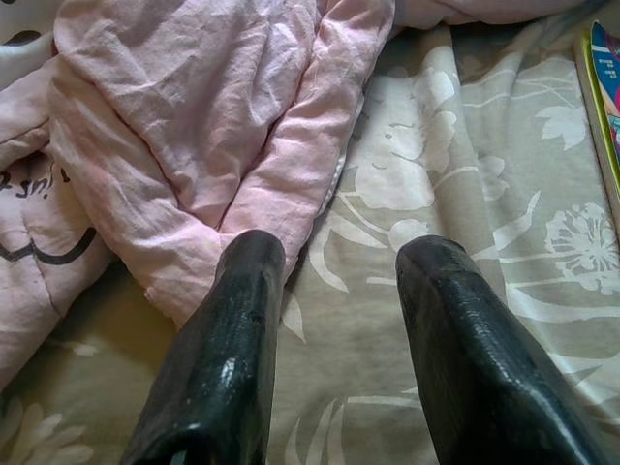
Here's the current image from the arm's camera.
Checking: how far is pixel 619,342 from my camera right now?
Roughly 21.7 centimetres
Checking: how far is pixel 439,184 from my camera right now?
Roughly 25.1 centimetres
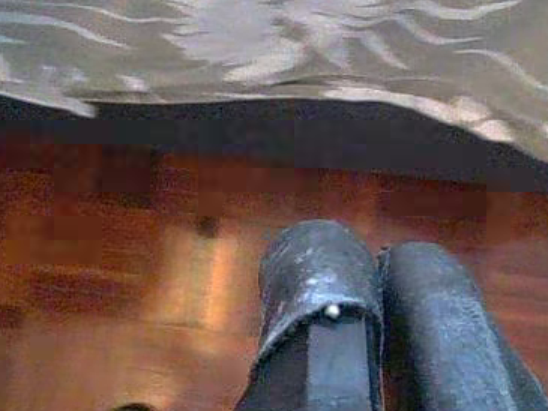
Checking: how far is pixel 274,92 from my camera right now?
Roughly 48.7 centimetres
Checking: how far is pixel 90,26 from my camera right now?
Roughly 40.5 centimetres
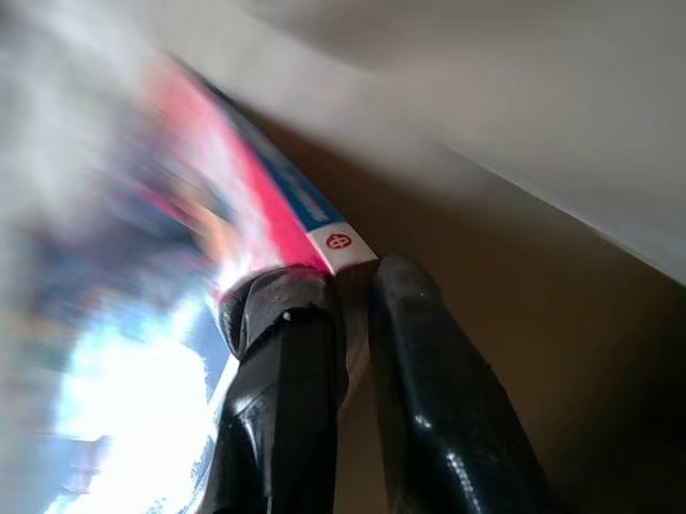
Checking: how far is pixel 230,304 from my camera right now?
Roughly 9.7 centimetres
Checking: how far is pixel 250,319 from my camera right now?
Roughly 7.6 centimetres
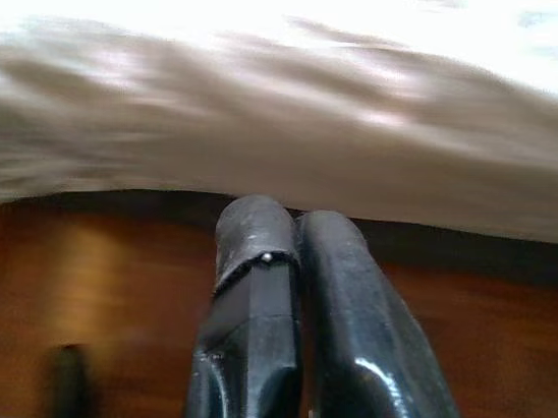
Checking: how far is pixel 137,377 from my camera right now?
Roughly 81.9 centimetres
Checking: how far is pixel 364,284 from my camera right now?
Roughly 6.4 centimetres
